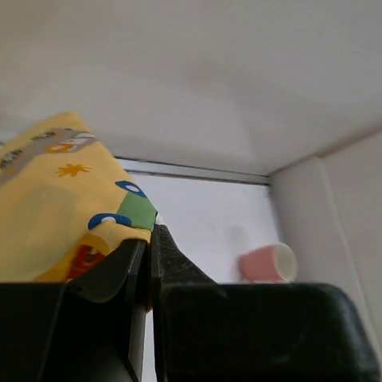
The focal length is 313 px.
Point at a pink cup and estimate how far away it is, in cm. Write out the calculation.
Position in the image: (267, 263)
Endpoints: (236, 262), (297, 262)
Apparent size = 297 − 236 = 61 px
Actual size ≈ 13.3 cm
Distance = focal length × actual size ÷ apparent size = 313 × 13.3 ÷ 61 = 68.2 cm
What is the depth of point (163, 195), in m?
0.649
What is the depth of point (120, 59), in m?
0.345
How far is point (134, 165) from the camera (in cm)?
62.8
